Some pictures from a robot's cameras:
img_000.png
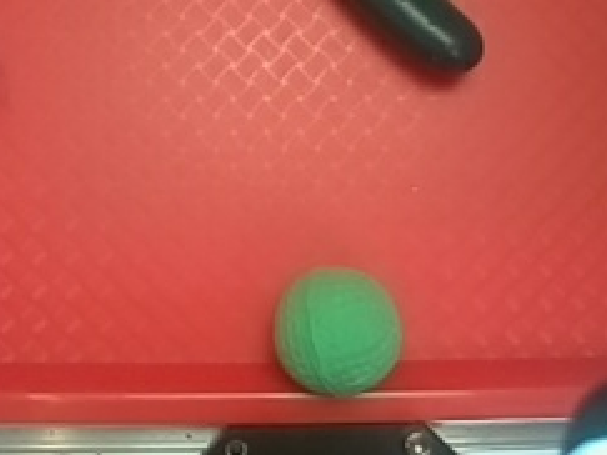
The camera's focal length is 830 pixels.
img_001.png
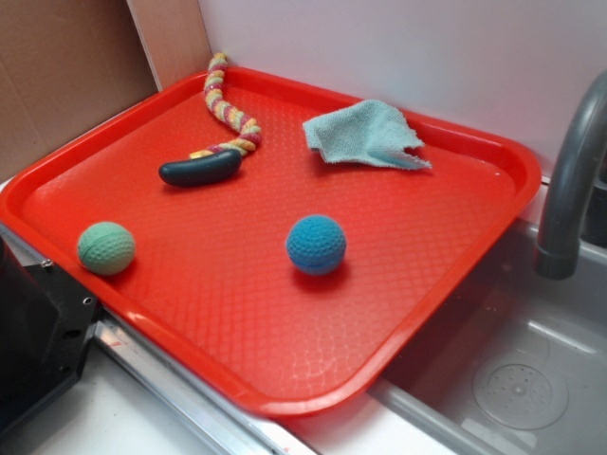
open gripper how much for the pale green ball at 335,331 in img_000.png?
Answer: About 3.9 cm
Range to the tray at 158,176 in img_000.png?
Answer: About 28.0 cm
